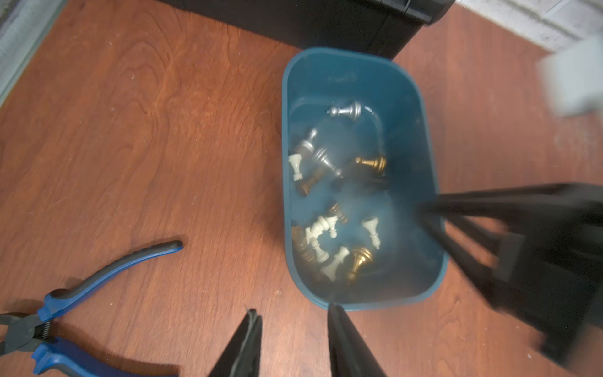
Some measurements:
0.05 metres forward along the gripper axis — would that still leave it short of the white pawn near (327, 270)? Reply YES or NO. YES.
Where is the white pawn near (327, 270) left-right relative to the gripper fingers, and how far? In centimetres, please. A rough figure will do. 3 right
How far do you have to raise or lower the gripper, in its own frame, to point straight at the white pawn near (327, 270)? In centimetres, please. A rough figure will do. 9 down
